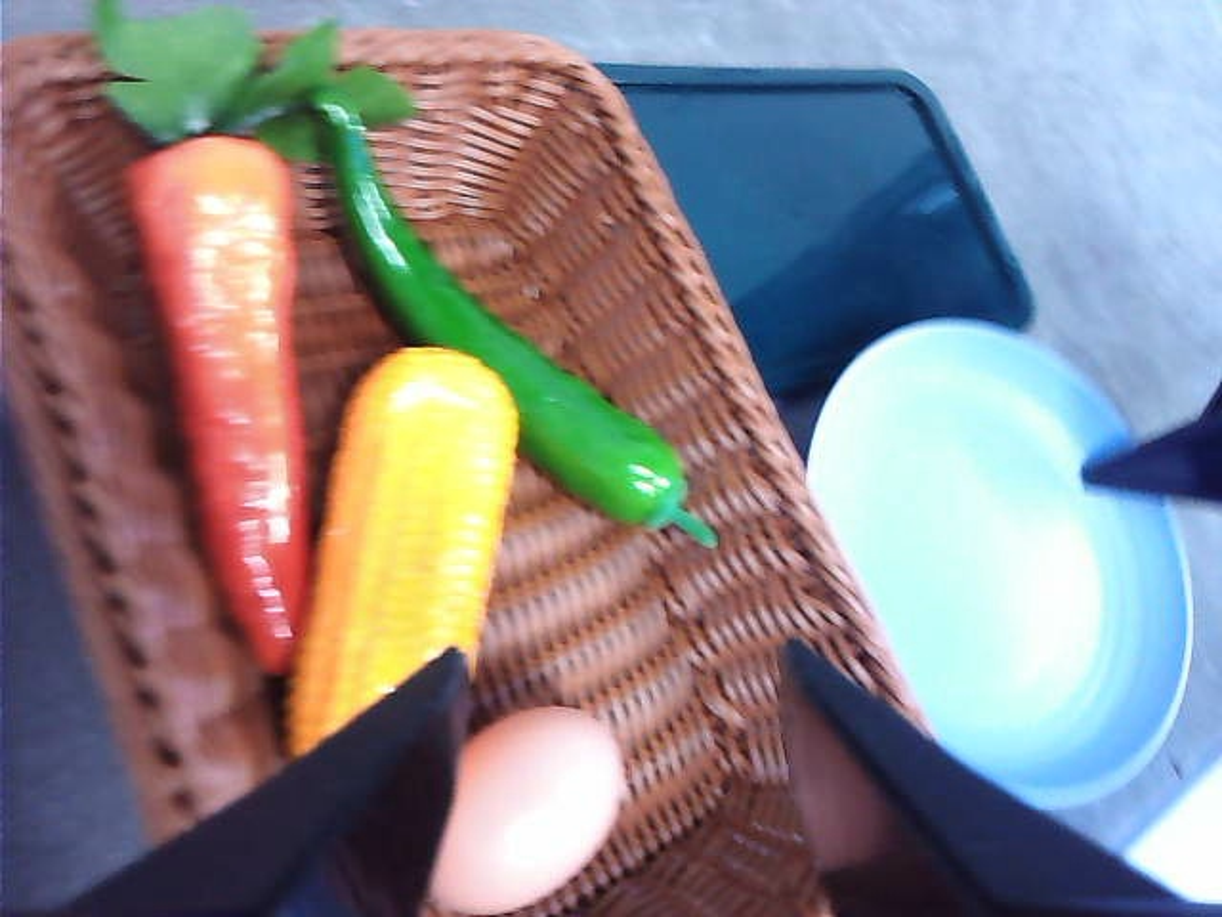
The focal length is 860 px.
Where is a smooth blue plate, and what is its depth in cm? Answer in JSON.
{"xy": [1028, 593], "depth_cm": 40.0}
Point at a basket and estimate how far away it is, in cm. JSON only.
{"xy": [524, 170], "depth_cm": 32.3}
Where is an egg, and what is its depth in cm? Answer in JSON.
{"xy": [541, 791], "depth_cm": 22.6}
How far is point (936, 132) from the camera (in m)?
0.49
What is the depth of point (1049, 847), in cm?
7.5
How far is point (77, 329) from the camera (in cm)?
20.6
